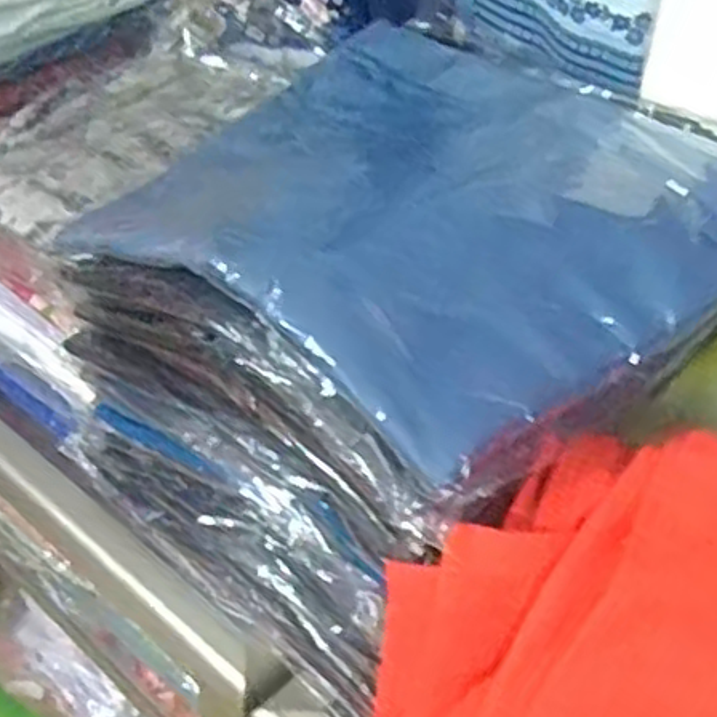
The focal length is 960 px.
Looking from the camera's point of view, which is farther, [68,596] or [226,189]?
[68,596]

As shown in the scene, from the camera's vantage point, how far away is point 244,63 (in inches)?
33.88

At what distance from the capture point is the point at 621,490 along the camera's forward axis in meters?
0.436

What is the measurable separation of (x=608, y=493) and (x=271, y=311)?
0.561ft

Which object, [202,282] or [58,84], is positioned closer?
[202,282]

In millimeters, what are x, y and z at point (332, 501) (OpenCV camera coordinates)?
(-13, 68, 458)

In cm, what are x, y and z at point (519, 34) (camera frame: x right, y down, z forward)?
(11.1, -22.5, 67.7)

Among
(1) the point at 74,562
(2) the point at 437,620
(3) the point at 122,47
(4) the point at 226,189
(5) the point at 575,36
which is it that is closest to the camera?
(2) the point at 437,620

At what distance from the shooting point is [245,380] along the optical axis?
46.9 cm

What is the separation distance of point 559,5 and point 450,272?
0.280 meters

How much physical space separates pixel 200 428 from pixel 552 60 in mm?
362

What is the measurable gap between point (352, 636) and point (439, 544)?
0.110 meters

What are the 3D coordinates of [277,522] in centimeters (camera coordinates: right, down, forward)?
(-4.3, 8.6, 50.4)

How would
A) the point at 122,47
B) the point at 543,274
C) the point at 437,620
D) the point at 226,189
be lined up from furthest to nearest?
the point at 122,47 > the point at 226,189 > the point at 543,274 > the point at 437,620

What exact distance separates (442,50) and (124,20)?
13.90 inches

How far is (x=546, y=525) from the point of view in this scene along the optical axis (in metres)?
0.429

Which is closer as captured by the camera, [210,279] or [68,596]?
[210,279]

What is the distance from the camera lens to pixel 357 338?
42.0 centimetres

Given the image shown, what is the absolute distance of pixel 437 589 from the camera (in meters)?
0.424

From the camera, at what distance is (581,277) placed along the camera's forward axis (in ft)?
1.537

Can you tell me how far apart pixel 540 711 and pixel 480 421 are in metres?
0.117

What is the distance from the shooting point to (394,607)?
1.415 ft

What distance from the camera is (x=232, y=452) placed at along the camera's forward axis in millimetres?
508
